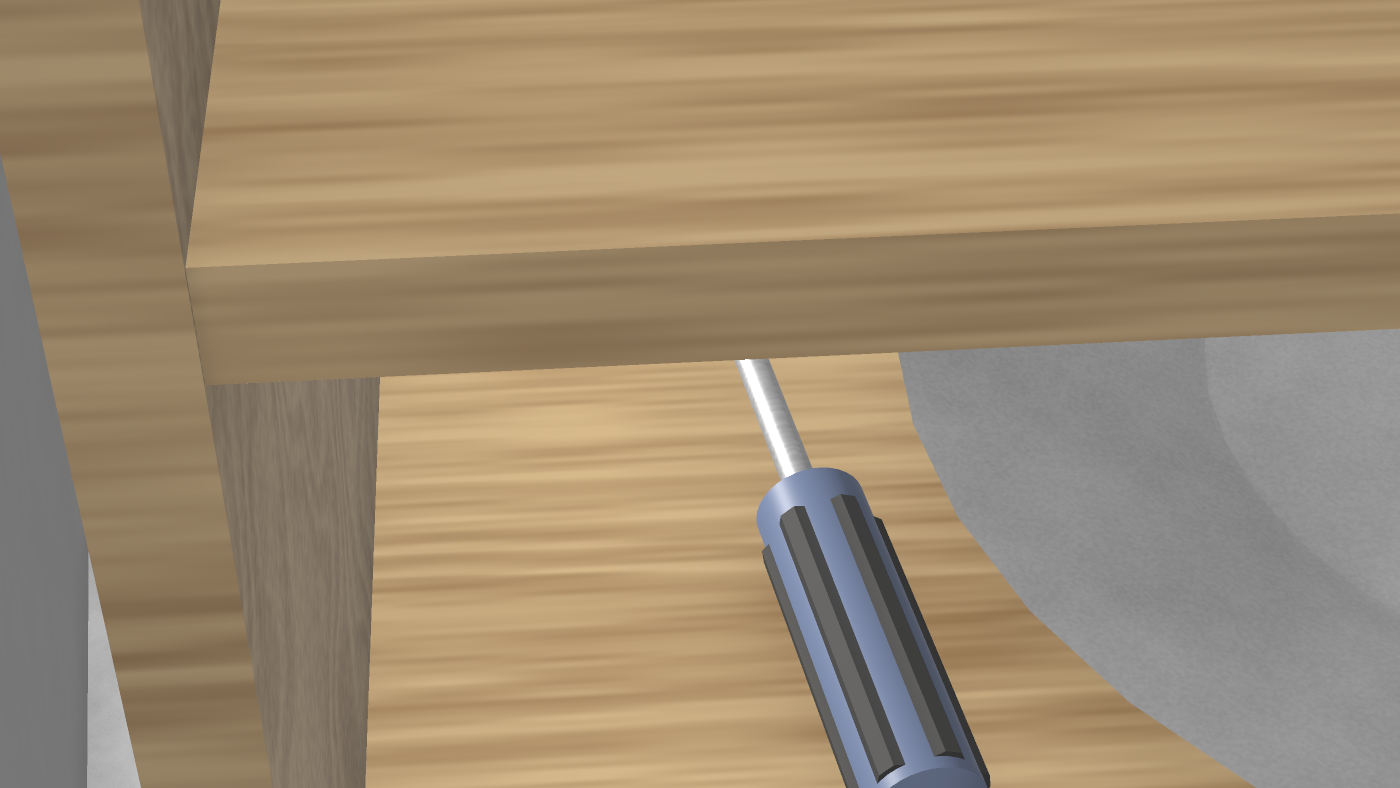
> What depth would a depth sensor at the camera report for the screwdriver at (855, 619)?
About 35.5 cm.
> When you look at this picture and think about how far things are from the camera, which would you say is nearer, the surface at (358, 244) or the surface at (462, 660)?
The surface at (358, 244).
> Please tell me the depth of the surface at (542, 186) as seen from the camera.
About 21.5 cm.
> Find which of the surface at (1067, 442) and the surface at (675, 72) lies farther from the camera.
The surface at (1067, 442).
